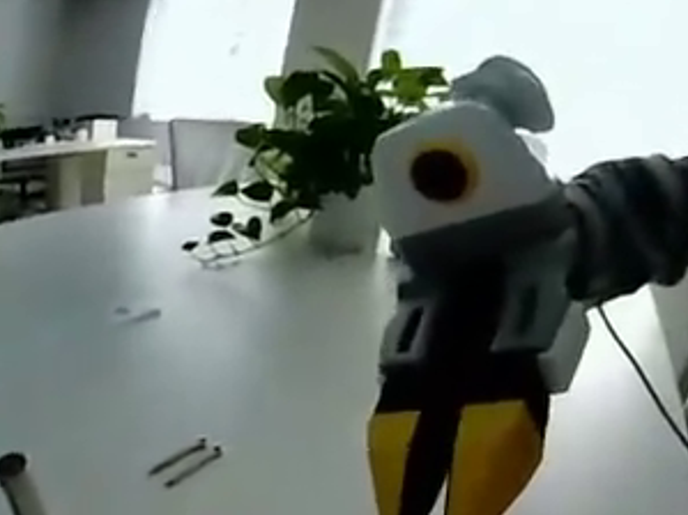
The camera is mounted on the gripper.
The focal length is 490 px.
Depth check: is point (500, 136) in front of point (426, 42) from the camera's point of view?
Options: No | Yes
Answer: Yes
I'm trying to tell which is farther from the camera, point (70, 408) or point (472, 125).
Options: point (70, 408) | point (472, 125)
Answer: point (70, 408)
Find the distance between point (155, 70) and the camera.
Options: 397.6 centimeters | 612.6 centimeters | 258.1 centimeters | 167.5 centimeters
Answer: 397.6 centimeters
